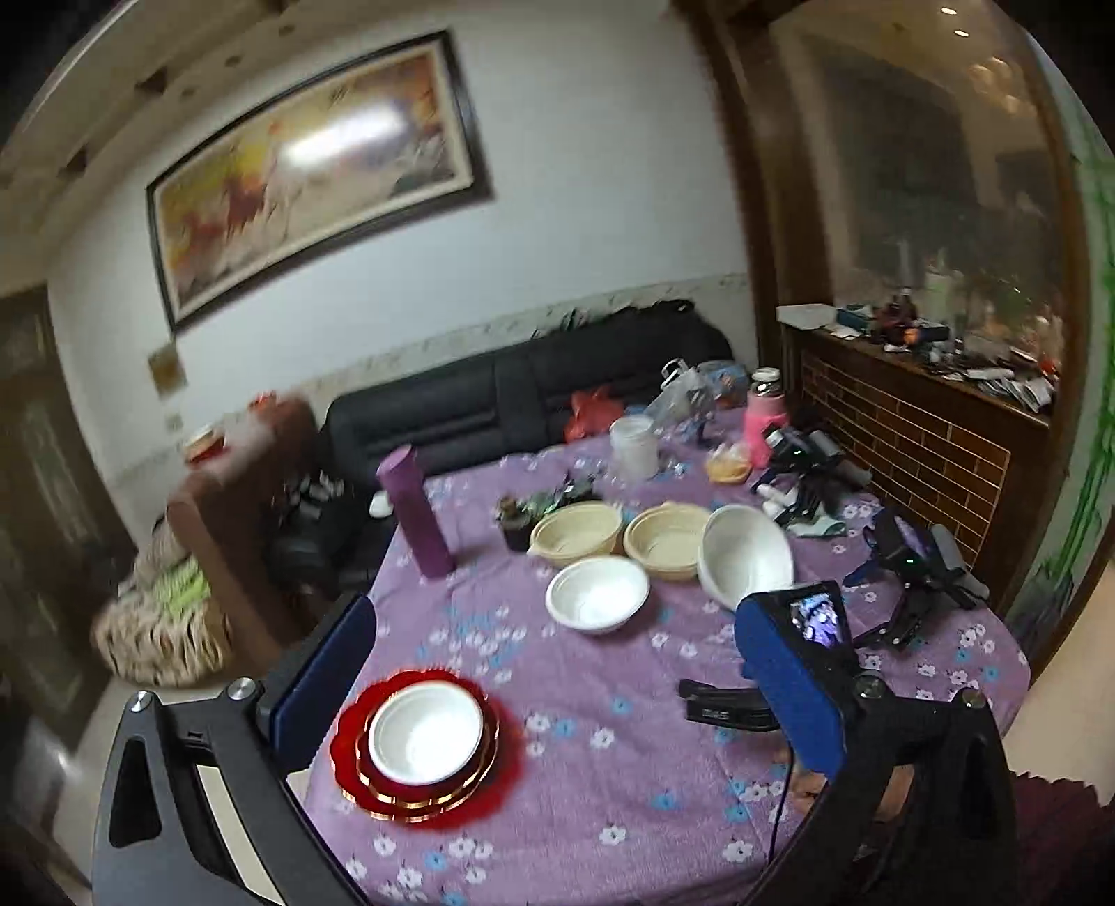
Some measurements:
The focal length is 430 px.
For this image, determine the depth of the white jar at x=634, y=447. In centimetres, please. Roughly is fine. around 79 cm
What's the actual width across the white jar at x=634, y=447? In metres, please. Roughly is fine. around 0.09 m
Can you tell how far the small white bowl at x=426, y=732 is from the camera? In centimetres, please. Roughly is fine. around 40 cm
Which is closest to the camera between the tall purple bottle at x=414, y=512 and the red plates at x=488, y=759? the red plates
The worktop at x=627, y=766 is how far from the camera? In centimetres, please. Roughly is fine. around 35 cm
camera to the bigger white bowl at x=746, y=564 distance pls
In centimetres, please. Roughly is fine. around 54 cm
